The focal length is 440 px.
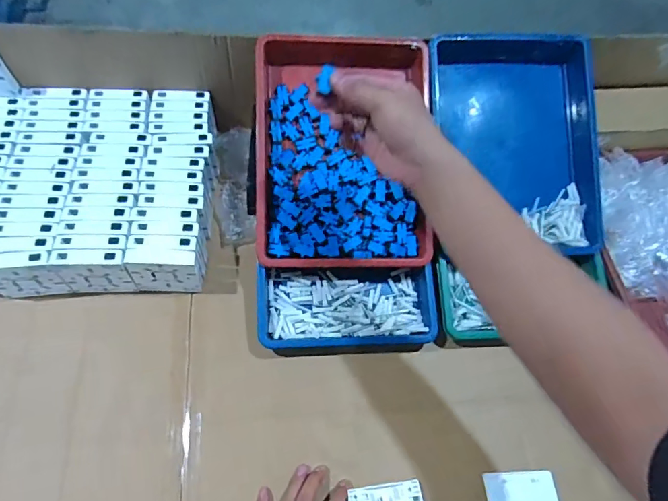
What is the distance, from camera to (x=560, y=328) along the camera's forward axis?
0.37m

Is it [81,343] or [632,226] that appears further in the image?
[632,226]

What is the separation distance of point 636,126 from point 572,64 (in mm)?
218

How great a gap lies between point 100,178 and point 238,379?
329 millimetres

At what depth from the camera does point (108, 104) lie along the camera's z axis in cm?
64.9

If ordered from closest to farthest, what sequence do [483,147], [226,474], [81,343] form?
[226,474], [81,343], [483,147]

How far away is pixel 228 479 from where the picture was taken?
1.690 feet

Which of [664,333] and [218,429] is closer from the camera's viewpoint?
[218,429]

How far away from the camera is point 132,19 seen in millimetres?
2035

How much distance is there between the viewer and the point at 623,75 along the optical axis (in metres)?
0.76

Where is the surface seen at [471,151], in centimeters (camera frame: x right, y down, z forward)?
(19.8, -14.3, 65.2)

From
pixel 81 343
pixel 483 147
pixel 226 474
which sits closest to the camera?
pixel 226 474

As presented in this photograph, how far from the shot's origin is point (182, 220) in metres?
0.57

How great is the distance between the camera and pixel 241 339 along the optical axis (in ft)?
1.95

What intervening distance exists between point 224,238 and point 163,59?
0.28 meters

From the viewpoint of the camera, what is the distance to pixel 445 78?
64.4cm

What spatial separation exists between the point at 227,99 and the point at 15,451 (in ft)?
1.84

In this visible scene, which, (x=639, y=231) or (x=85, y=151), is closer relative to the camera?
(x=85, y=151)

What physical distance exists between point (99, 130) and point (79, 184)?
94 millimetres

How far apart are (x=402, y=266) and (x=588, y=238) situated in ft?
0.86

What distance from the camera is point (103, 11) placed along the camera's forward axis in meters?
2.01

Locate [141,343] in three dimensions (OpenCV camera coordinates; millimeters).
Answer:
(-258, 124, 576)

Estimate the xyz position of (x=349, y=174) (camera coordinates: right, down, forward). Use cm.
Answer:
(2.0, -10.5, 61.8)
